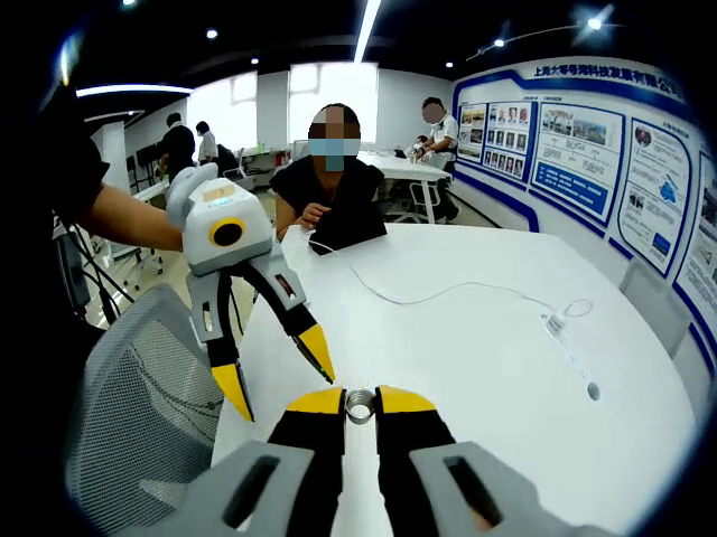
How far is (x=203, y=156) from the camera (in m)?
2.27

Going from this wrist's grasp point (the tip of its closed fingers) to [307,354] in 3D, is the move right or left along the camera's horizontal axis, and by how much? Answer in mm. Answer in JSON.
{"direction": "left", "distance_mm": 49}

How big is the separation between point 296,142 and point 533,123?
11.894ft

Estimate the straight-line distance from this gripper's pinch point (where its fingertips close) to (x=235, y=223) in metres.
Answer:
0.14

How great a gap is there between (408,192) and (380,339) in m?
2.31

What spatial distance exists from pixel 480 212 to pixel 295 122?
369.3cm

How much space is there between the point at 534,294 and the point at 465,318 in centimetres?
24.0

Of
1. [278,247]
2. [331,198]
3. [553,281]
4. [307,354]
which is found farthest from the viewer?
[331,198]

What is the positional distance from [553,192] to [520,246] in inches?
79.10

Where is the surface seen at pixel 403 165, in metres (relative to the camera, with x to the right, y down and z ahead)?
(0.439, -1.190, 2.290)

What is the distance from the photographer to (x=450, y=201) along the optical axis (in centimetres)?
252.9

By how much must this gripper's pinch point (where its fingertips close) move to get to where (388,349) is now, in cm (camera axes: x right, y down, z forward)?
(3.5, 4.9, 21.9)

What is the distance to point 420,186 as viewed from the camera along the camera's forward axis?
223.7 centimetres

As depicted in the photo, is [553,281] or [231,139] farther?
[231,139]

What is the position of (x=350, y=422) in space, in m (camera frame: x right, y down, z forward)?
(-0.015, 0.176, 0.246)

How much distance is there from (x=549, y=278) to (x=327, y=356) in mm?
672

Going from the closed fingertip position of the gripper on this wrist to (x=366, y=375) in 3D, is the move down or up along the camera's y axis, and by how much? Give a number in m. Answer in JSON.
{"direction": "down", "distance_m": 0.075}

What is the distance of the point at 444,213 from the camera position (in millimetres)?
2551

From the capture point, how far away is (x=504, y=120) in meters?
2.28

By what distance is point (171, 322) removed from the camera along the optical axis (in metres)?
0.23

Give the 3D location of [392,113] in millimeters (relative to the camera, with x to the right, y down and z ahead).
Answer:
(570, -3102, 3684)

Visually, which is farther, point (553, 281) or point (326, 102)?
point (326, 102)

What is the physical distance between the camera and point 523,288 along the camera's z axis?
1.591 feet

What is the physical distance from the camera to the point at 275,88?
3154 mm

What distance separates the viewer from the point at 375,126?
12.562 ft

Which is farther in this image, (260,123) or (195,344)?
(260,123)

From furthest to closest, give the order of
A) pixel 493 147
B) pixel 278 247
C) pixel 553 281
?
pixel 493 147 > pixel 553 281 > pixel 278 247
